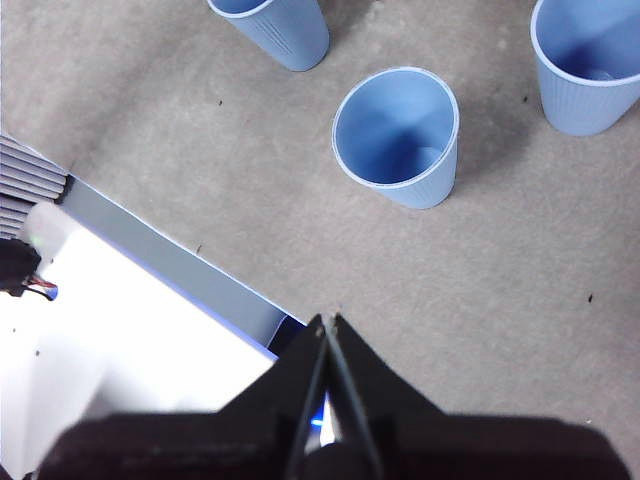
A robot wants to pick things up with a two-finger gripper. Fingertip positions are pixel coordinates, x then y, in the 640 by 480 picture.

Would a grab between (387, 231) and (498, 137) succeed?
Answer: No

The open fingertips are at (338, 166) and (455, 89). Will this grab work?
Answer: Yes

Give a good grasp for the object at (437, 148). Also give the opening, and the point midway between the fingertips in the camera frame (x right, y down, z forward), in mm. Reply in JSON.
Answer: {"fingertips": [[337, 171], [464, 96]], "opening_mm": 90, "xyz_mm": [45, -66, 287]}

